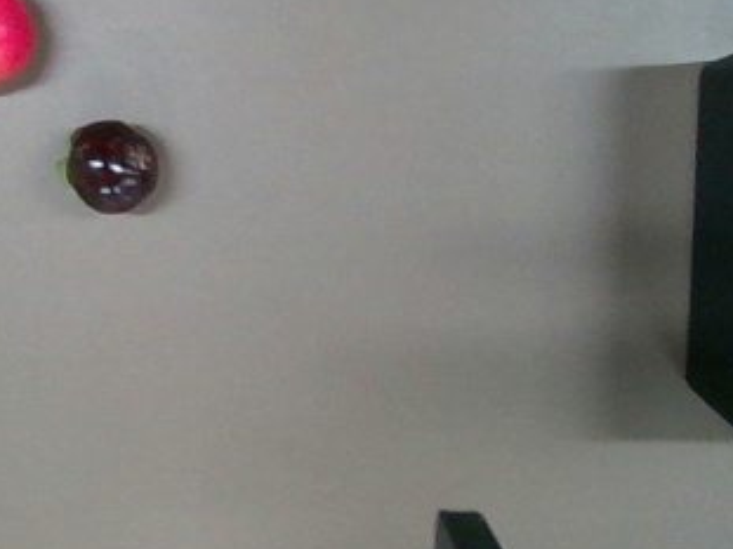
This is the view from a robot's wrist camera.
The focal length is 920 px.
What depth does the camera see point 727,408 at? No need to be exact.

Maybe 594 mm.

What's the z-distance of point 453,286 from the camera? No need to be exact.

Estimated at 642 mm.

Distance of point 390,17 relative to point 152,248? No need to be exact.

About 225 mm, straight-line.

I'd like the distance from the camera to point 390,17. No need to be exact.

The camera is 608 mm from point 390,17.

